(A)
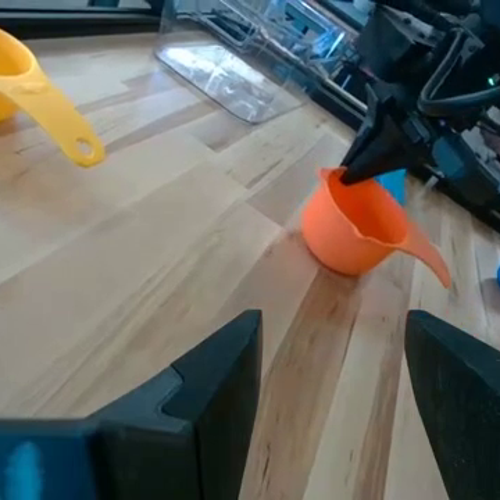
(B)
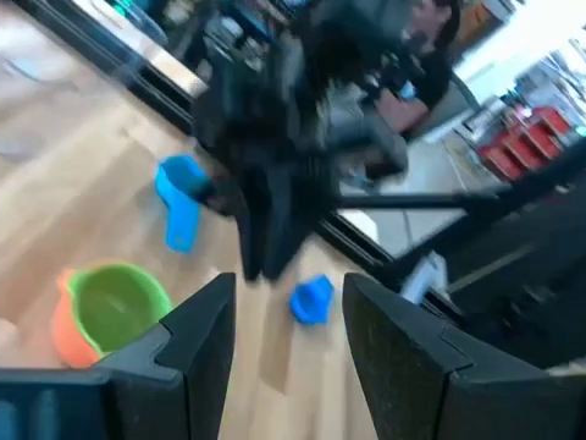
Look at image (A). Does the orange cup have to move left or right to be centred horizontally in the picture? left
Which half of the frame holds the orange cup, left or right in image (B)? left
